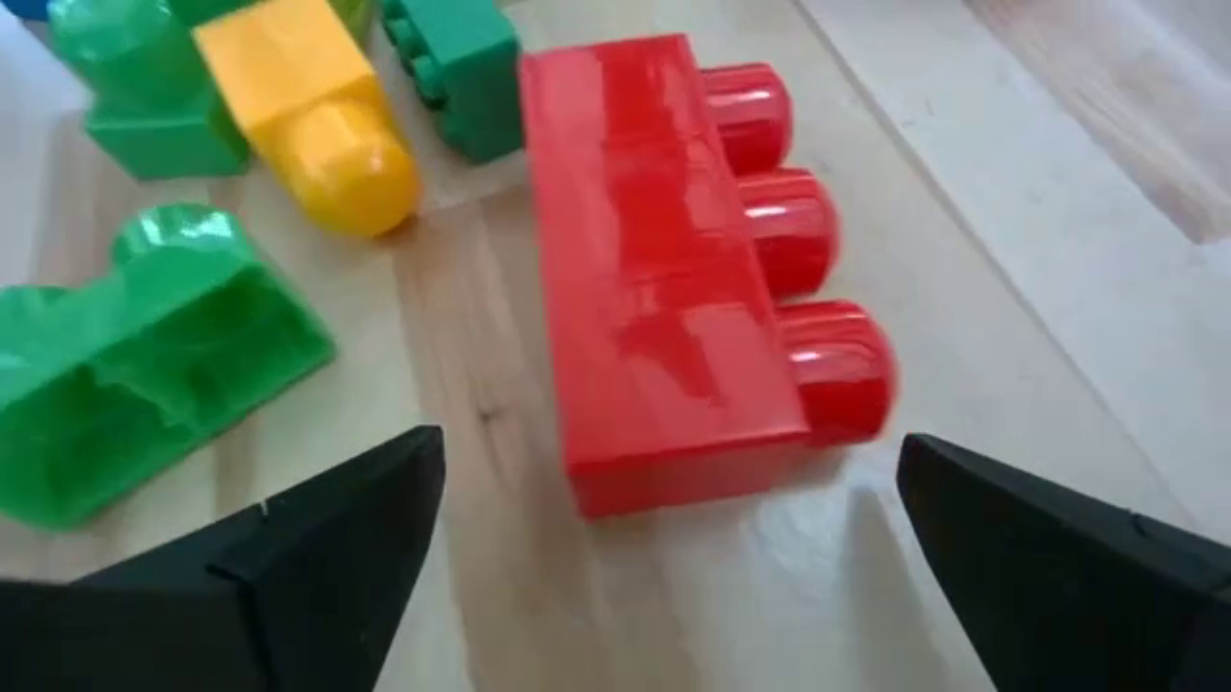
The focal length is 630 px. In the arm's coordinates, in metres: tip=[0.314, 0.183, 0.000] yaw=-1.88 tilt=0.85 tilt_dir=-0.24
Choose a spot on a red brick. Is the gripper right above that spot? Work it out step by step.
Red brick: pixel (662, 270)
Going straight down, the gripper lands at: (674, 453)
Error right in the image ≈ -0.001 m
Error up in the image ≈ 0.026 m
Image right, in the arm's axes = (cos(yaw), sin(yaw)) = (cos(-1.88), sin(-1.88)) = (-0.304, -0.953)
Image up, in the arm's axes = (-sin(yaw), cos(yaw)) = (0.953, -0.304)
Move = error right × image right + error up × image up = -0.001 × (-0.304, -0.953) + 0.026 × (0.953, -0.304) = (0.025, -0.007) m
Goal = tip + move = (0.314, 0.183) + (0.025, -0.007) = (0.339, 0.176) m
Length of the move = √(0.025² + (-0.007)²) = 0.026 m
Lined up (within 0.02 m)? 0.026 ≥ 0.02, so no
